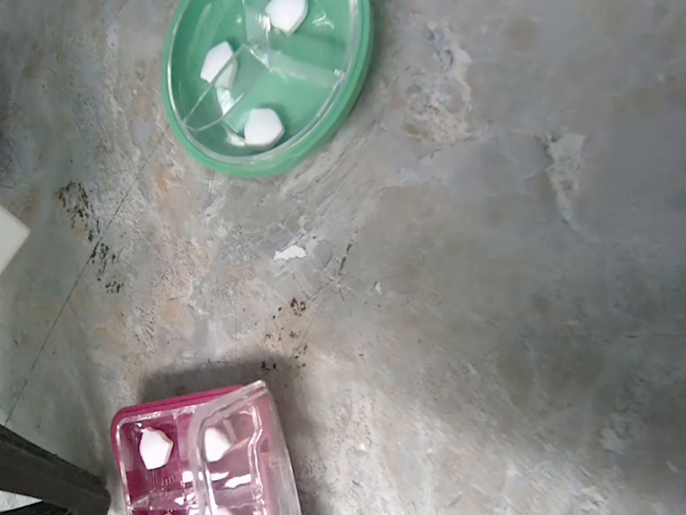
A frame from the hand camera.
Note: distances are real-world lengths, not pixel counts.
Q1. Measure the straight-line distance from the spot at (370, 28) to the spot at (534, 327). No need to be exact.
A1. 9 centimetres

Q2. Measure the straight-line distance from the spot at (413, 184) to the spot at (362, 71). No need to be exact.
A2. 3 centimetres

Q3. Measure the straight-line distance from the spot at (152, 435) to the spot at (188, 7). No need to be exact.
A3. 14 centimetres

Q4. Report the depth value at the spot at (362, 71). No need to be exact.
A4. 16 centimetres

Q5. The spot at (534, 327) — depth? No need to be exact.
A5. 16 centimetres

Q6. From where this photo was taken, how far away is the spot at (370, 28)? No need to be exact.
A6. 16 centimetres

